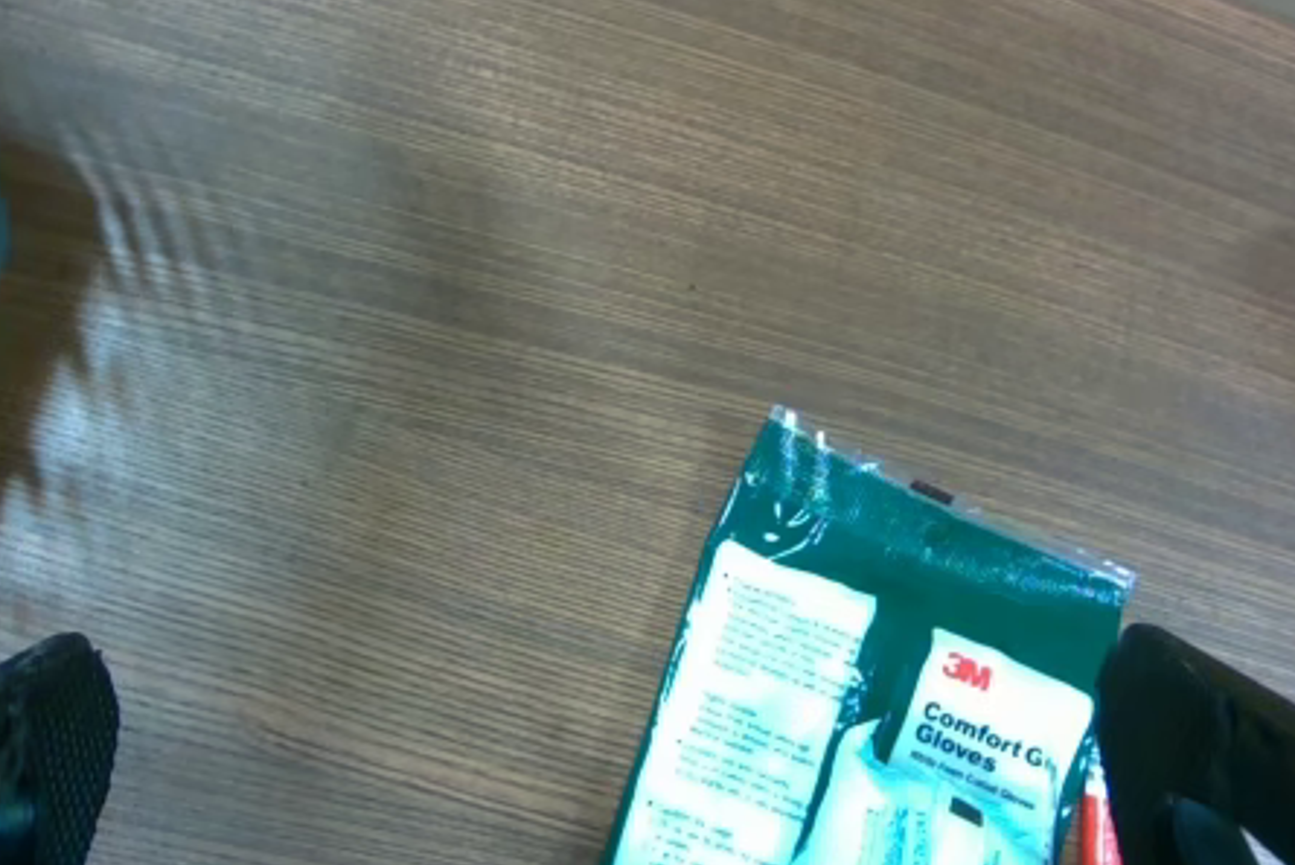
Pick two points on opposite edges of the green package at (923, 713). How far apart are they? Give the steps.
Real span ~ 13.4 cm
Endpoints: (680, 634), (1084, 766)
Span in the image = sqrt((1084 - 680)**2 + (766 - 634)**2) = 425 px
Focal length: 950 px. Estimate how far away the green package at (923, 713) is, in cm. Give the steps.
Distance from the camera = focal length * real span / span in the image = 950 * 13.4 / 425 = 30.0 cm
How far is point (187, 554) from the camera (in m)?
0.277
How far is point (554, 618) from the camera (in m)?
0.290
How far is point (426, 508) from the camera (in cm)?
29.3
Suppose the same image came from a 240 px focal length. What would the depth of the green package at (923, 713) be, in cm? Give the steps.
Distance from the camera = focal length * real span / span in the image = 240 * 13.4 / 425 = 7.6 cm
